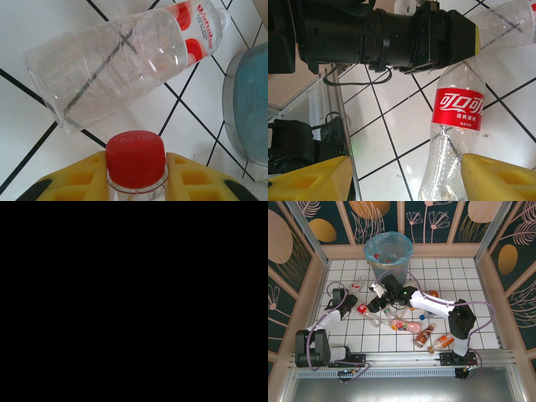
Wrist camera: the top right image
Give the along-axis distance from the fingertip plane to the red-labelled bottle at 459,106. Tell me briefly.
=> About 10.8cm along the axis.
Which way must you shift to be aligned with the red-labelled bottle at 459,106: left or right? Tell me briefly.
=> Hmm, right.
